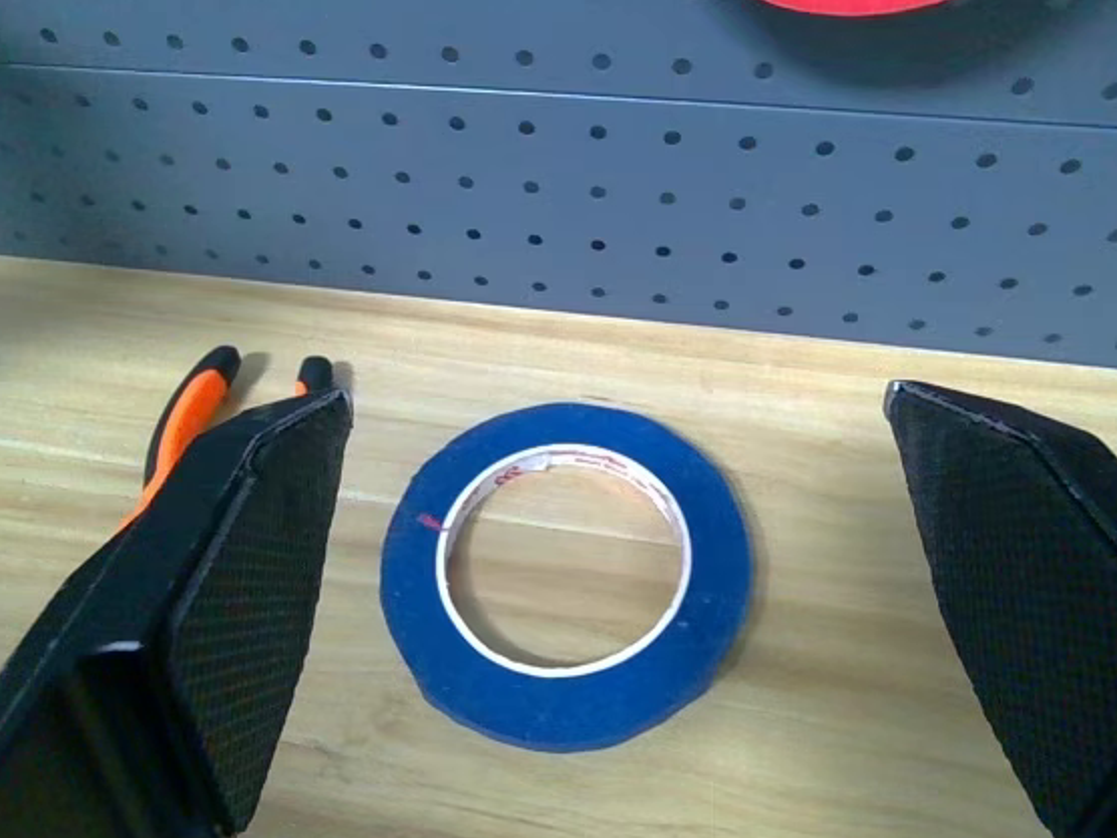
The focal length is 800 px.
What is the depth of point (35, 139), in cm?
32.6
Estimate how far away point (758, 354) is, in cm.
31.8
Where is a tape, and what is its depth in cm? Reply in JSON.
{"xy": [585, 706], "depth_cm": 20.8}
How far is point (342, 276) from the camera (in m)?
0.352
